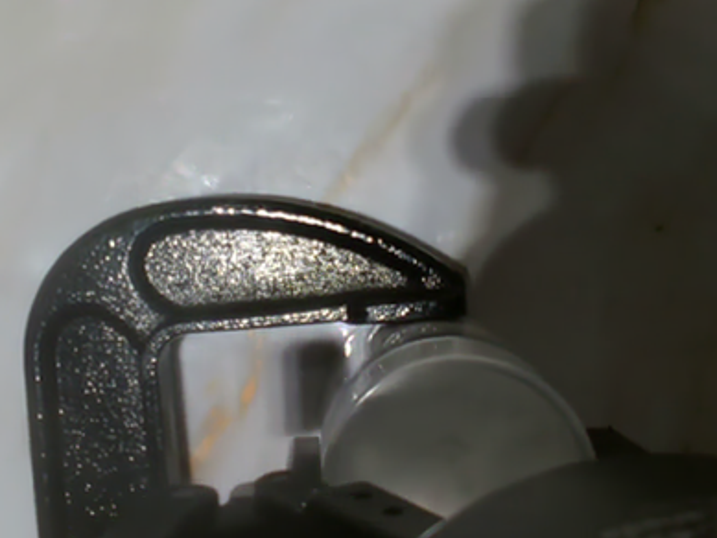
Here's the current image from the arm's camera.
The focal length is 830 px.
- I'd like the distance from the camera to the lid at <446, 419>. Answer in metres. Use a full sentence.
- The lid at <446, 419> lies at roughly 0.201 m from the camera.
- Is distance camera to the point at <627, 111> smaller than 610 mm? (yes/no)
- Yes
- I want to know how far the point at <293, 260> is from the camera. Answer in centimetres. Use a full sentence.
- The camera is separated from the point at <293, 260> by 25.6 cm.
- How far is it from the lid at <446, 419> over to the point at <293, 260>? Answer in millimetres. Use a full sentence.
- The 3D distance between the lid at <446, 419> and the point at <293, 260> comes to 79 mm.
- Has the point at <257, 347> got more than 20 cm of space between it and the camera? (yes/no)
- Yes
